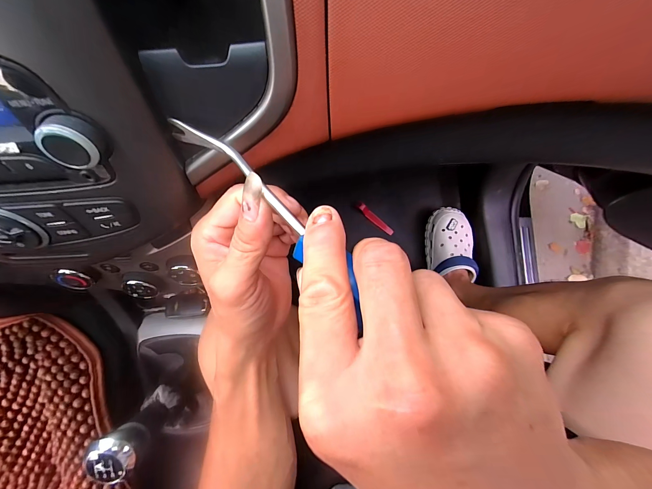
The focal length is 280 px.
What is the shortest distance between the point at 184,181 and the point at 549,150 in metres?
0.59

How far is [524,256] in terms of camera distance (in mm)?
636

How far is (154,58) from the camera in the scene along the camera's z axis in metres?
0.14

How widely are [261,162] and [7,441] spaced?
574mm

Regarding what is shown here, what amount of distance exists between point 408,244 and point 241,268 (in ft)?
2.02

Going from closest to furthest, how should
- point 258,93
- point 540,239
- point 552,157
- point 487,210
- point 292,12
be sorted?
point 292,12
point 258,93
point 552,157
point 487,210
point 540,239

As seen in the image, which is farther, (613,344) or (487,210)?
(487,210)

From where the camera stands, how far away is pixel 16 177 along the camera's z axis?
0.511 feet

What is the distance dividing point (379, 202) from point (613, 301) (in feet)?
1.58

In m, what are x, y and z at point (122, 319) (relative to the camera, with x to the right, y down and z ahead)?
(-0.291, 0.107, 0.396)

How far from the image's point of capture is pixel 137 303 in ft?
1.33

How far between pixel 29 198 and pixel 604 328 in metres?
0.49

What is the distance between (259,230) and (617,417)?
39.6 centimetres

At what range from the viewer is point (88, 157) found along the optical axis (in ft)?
0.46

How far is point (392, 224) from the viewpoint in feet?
2.34

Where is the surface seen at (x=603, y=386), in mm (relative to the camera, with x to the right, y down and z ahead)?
(280, 143, 278)

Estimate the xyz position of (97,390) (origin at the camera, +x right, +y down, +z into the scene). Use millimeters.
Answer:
(-307, 197, 371)

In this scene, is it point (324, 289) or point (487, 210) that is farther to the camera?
point (487, 210)

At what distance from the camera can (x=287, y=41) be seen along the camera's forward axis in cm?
13.9

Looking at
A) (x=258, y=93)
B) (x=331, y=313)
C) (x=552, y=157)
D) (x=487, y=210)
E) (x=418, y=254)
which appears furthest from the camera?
(x=418, y=254)

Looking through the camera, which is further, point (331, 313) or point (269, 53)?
point (269, 53)

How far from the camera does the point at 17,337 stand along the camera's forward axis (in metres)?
0.37

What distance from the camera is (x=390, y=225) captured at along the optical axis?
717 millimetres
